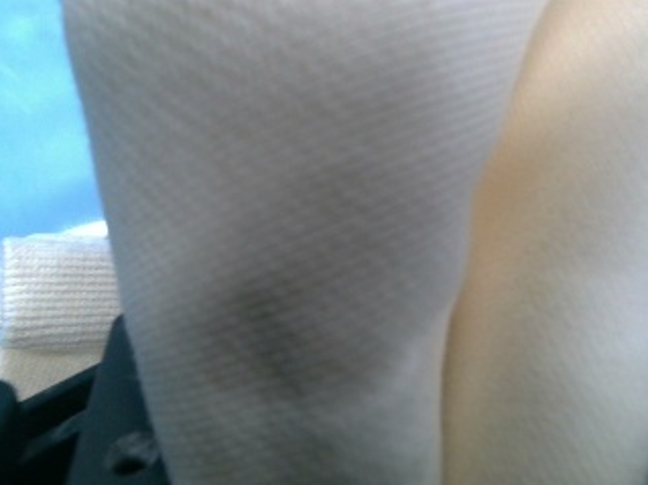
**Range to the spot at pixel (328, 370)?**
45 millimeters

**By what amount is the spot at pixel (59, 118) deeper than the spot at pixel (238, 435)?**
69 millimeters

**Guess how far the spot at pixel (19, 126) is from the lens.**
114 millimeters

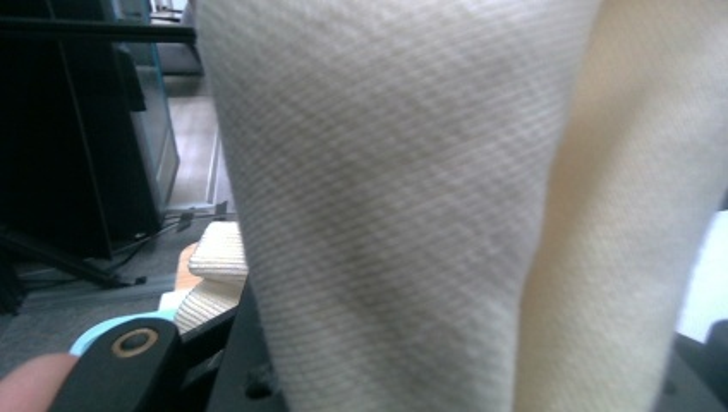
**Range to the spot at pixel (208, 177)?**
1921 millimeters

**By what amount is the spot at pixel (134, 102) deeper than the spot at pixel (72, 102)?**
210 millimeters

**Guess how far the spot at pixel (60, 222) is from the lens.**
1093 millimeters

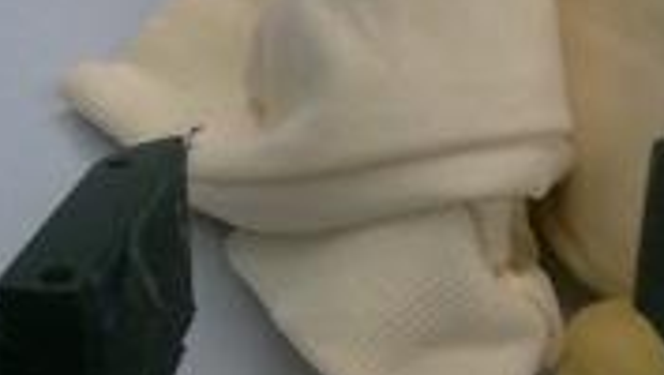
**Range to the ribbed cuff at pixel (422, 358)?**
131 millimeters

**By what amount is the spot at pixel (211, 20) deeper than the spot at pixel (373, 256)?**
64 millimeters

**Guess how far the cloth at pixel (478, 58) is from the lens.**
134 millimeters

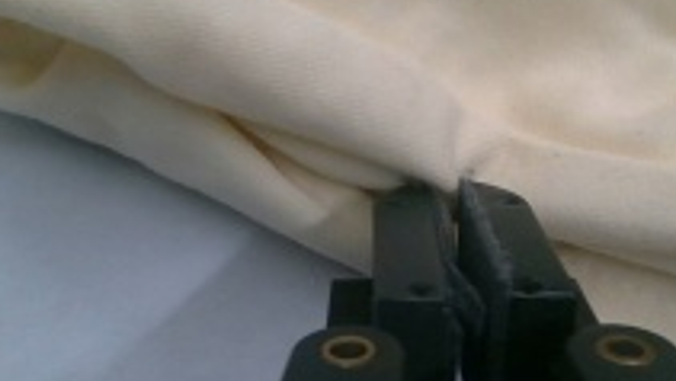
**Range to the cream cloth at pixel (494, 8)?**
136 millimeters

**Guess how far the spot at pixel (437, 129) is from the lens.**
112 millimeters

